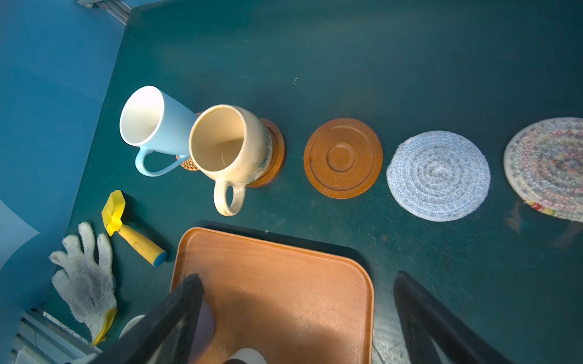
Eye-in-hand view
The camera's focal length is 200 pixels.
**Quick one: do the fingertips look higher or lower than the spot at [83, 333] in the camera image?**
Higher.

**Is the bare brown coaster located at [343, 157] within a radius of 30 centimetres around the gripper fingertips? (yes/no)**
Yes.

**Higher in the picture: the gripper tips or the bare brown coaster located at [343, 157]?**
The bare brown coaster located at [343, 157].

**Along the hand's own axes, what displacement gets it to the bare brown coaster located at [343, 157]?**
Right: 7.5 centimetres, down: 3.2 centimetres, forward: 20.5 centimetres.

